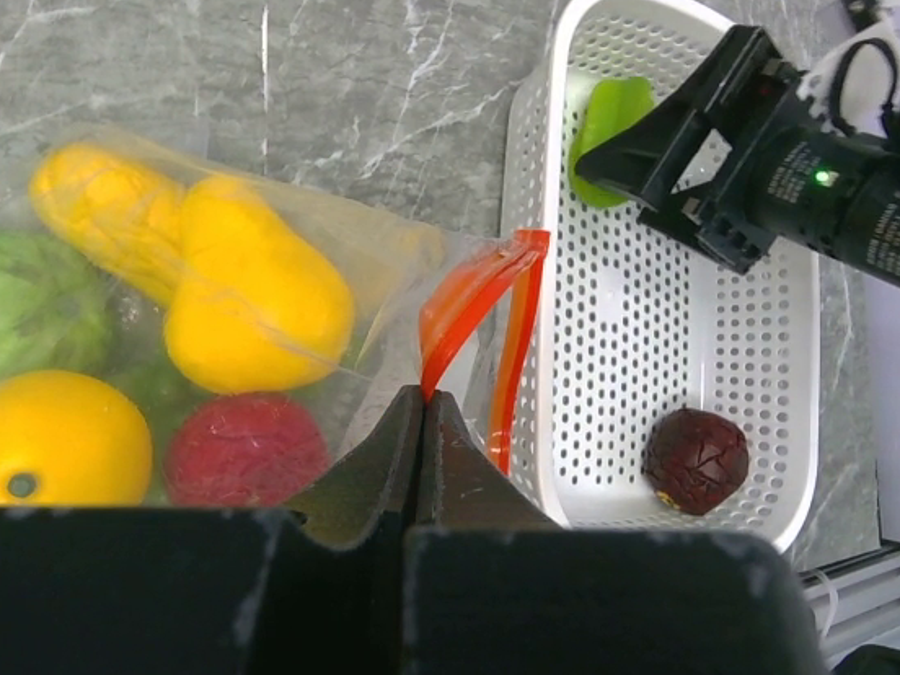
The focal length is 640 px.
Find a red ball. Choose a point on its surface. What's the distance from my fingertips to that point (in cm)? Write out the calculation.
Where the fingertips would meet: pixel (430, 404), depth ≈ 14.9 cm
Red ball: pixel (245, 447), depth ≈ 25.7 cm
Forward = object depth − fingertip depth = 25.7 − 14.9 = 10.8 cm
Right of the fingertips ≈ -7.9 cm
Down from the fingertips ≈ 3.0 cm
Straight-line distance = √(forward² + right² + down²) = √(10.8² + (-7.9)² + 3.0²) = 13.7 cm
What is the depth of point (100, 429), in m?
0.23
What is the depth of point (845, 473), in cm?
60.6
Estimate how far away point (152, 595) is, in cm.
3.1
